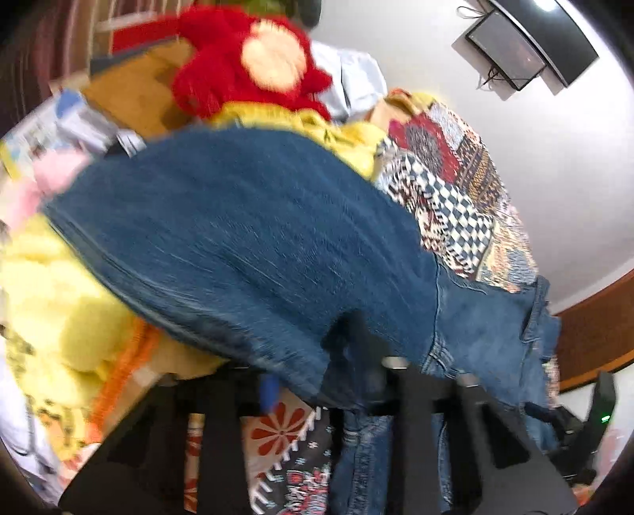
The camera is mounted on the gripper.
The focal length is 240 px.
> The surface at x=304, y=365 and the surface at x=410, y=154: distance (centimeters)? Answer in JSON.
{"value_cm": 29.4}
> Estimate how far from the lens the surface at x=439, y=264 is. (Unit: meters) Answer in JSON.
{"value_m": 0.248}
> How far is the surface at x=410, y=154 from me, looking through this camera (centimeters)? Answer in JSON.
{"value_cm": 28.7}
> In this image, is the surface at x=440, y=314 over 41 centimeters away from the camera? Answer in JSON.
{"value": false}
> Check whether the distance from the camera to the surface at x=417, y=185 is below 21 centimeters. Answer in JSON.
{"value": false}
